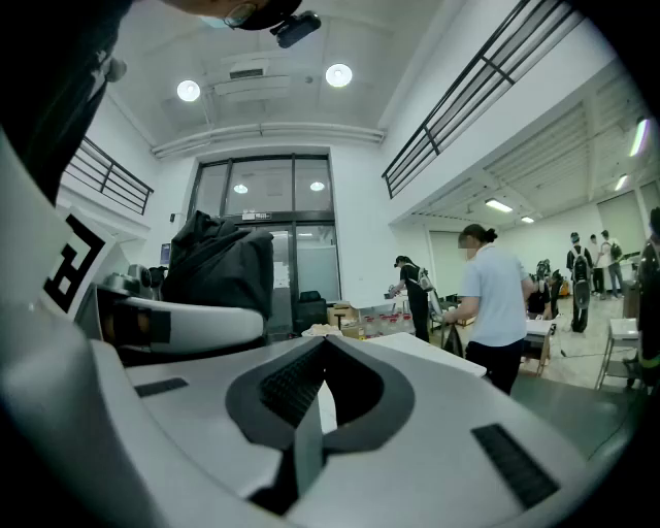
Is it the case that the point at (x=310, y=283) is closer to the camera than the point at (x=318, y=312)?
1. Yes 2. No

2

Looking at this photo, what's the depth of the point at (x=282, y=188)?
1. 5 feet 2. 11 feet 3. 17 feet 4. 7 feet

2

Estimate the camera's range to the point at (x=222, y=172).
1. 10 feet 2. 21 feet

1

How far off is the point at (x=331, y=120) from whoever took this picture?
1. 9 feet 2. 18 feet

1

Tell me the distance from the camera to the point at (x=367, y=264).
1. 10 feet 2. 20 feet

1

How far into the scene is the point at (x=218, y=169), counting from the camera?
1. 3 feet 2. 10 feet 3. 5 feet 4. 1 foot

2

